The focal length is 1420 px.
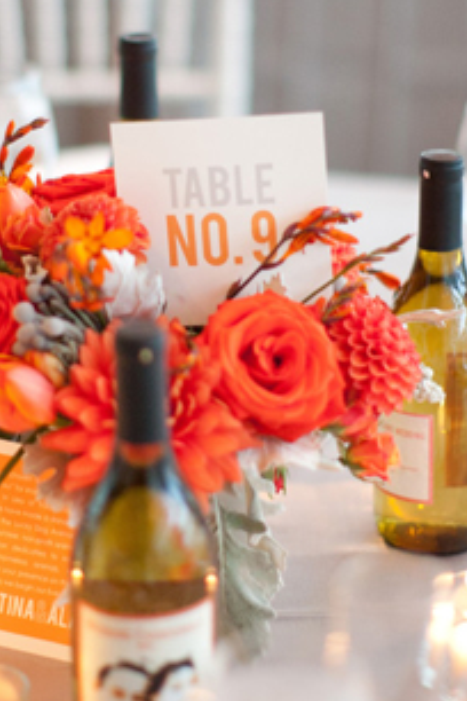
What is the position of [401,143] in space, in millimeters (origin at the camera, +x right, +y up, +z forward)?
(370, 455, 3106)

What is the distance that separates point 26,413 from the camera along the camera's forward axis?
69 centimetres

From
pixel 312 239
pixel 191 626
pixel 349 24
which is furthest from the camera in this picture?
pixel 349 24

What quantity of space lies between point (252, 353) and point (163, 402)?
0.35ft

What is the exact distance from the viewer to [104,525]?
695 mm

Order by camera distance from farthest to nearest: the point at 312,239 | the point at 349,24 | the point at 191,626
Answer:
the point at 349,24 → the point at 312,239 → the point at 191,626

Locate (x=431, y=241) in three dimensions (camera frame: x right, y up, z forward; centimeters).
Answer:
(12, 7, 88)

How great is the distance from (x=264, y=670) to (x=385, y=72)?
266 cm

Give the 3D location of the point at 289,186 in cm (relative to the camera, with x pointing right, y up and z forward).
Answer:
(3, 10, 83)

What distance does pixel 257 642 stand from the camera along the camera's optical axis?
0.82 m

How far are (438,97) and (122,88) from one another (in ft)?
7.02

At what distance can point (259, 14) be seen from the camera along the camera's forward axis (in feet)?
9.95

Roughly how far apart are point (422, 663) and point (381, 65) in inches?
99.6

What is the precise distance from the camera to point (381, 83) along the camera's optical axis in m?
3.06

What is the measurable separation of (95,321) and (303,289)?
15 cm

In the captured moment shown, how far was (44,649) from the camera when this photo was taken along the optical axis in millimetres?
859

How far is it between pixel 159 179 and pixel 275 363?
0.15 m

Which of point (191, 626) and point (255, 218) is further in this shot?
point (255, 218)

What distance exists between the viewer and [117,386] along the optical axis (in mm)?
629

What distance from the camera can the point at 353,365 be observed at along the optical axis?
2.49ft

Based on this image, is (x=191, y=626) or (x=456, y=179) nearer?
(x=191, y=626)

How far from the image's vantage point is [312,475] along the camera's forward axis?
1.07 meters

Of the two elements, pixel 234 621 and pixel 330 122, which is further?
pixel 330 122
